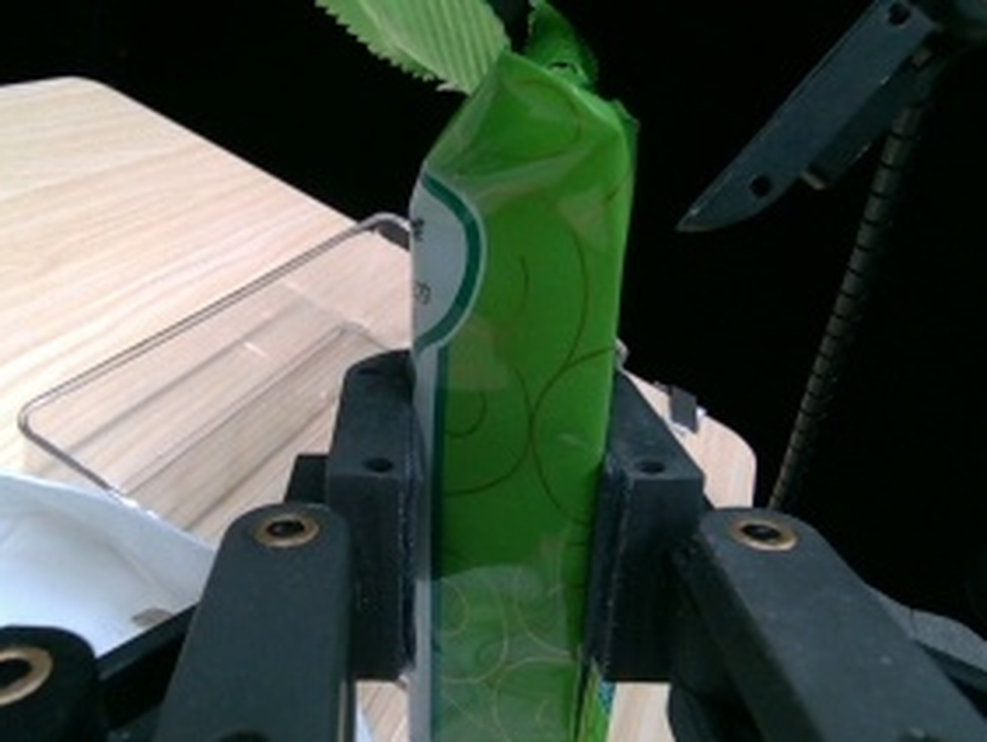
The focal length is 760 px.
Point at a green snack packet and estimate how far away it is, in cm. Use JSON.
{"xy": [519, 204], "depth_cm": 7.4}
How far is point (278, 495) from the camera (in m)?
0.35
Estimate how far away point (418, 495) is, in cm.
8.6
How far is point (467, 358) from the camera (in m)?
0.08
